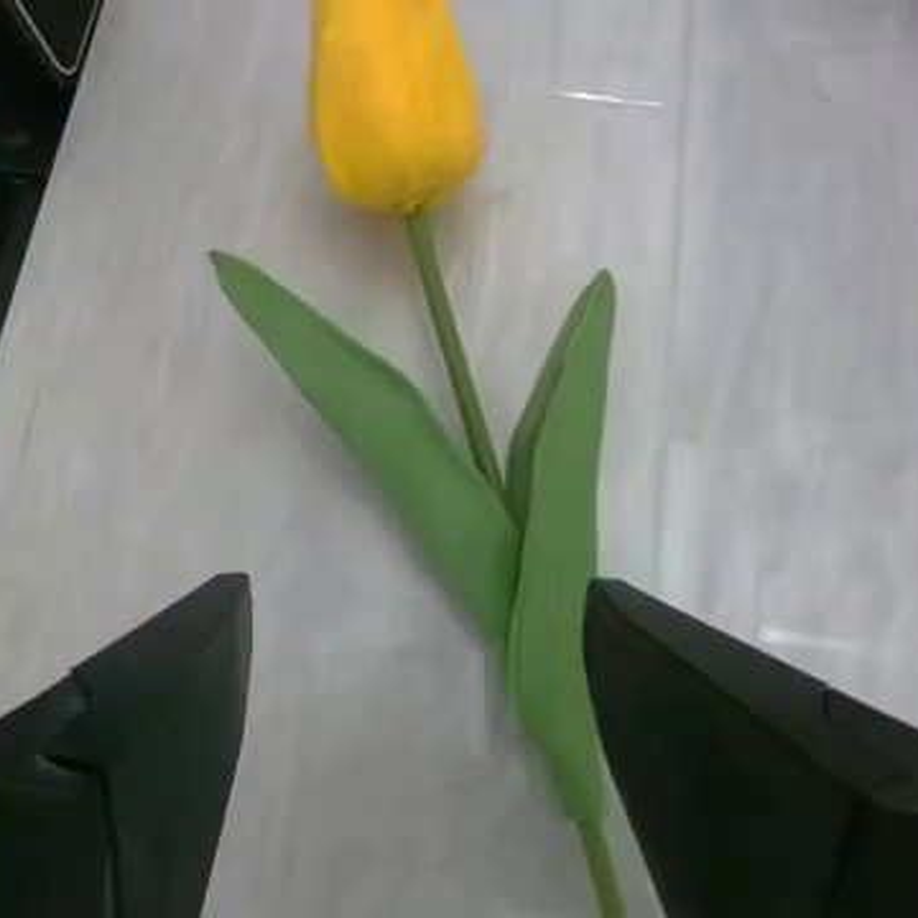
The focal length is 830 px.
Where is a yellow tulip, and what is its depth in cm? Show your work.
Location: (393, 110)
Opposite edges: (309, 107), (480, 107)
Size in the image = 480 - 309 = 171 px
True size ~ 3.4 cm
Distance from the camera = focal length * true size / size in the image = 830 * 3.4 / 171 = 16.5 cm
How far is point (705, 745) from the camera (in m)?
0.077
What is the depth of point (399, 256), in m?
0.181
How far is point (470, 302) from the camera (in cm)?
17.7
